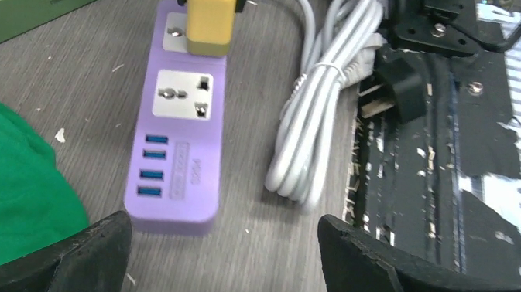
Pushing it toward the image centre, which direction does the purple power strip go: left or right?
right
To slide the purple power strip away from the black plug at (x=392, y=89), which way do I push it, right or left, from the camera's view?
left
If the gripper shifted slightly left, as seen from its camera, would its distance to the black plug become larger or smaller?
larger
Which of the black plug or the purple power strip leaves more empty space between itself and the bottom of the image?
the black plug
